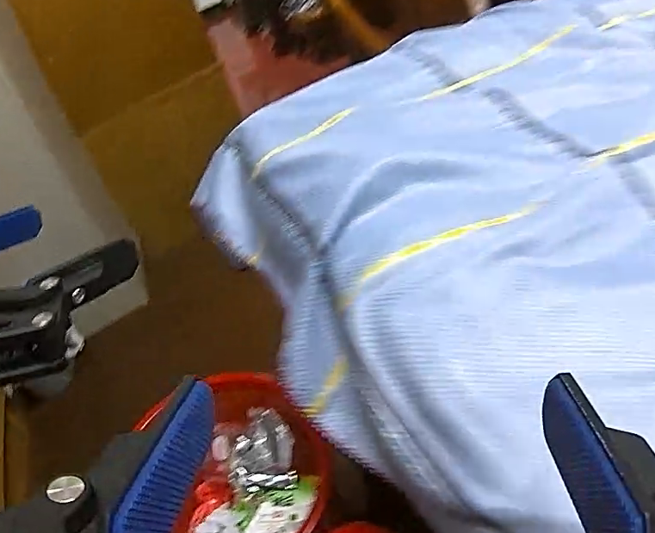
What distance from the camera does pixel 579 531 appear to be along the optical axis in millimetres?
135

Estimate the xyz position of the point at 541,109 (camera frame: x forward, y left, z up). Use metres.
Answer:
(0.307, -0.135, 0.099)

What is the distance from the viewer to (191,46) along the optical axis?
1533 millimetres

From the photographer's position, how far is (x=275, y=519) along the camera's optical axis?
39.0 cm

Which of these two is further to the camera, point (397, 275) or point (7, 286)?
point (7, 286)

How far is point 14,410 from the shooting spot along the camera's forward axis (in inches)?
47.91

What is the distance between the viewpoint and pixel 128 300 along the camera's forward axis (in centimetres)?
145.0

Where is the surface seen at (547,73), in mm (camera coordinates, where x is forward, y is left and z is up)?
(337, -155, 137)

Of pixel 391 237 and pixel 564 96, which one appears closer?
pixel 391 237

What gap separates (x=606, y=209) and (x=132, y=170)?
64.60 inches

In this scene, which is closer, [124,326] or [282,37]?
[124,326]

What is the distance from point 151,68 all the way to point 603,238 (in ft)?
5.225

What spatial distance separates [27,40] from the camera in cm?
133.6

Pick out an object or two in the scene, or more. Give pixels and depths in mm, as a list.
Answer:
- blue tablecloth [637, 219]: 222 mm

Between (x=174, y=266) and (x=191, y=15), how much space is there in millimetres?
782

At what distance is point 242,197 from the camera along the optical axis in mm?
362

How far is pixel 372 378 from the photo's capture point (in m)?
0.213

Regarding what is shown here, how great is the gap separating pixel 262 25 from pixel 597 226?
365.2 cm
